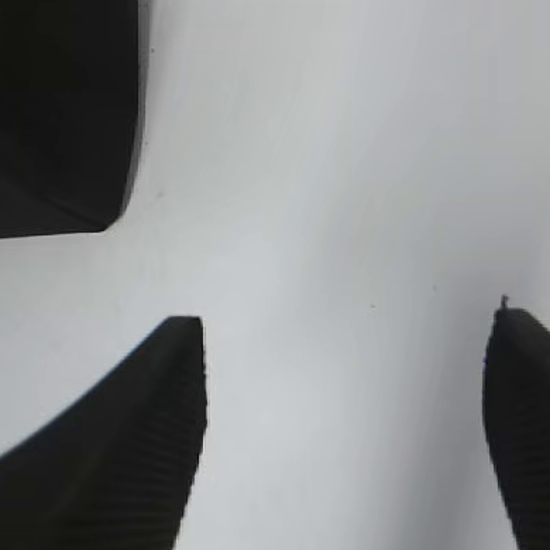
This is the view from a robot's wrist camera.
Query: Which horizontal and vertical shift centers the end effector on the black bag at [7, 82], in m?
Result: 0.132 m left, then 0.010 m up
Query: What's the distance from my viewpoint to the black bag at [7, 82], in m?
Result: about 0.277 m
